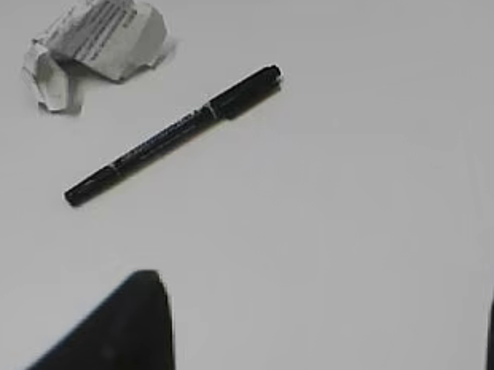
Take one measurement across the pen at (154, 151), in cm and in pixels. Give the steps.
Real size ≈ 13.5 cm
Endpoints: (70, 204), (280, 73)
Apparent size = sqrt((280 - 70)^2 + (204 - 73)^2) = 248 px
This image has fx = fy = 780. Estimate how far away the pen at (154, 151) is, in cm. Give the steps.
Distance from the camera = focal length * real size / apparent size = 780 * 13.5 / 248 = 42.5 cm
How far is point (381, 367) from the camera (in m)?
0.354
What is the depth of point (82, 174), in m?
0.411
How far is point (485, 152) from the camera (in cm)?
43.4
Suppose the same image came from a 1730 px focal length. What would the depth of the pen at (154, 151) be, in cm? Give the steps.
Distance from the camera = focal length * real size / apparent size = 1730 * 13.5 / 248 = 94.2 cm
